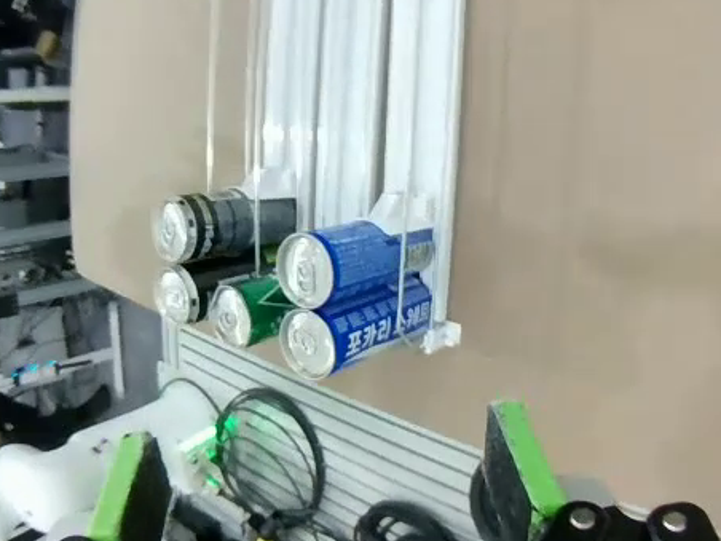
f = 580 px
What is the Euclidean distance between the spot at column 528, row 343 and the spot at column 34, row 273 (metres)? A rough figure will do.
About 2.70 metres, straight-line.
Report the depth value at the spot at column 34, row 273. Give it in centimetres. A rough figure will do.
253 centimetres.
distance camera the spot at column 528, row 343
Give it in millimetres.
449 millimetres from the camera.
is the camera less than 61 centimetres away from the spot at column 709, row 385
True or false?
true
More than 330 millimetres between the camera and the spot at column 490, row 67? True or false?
true
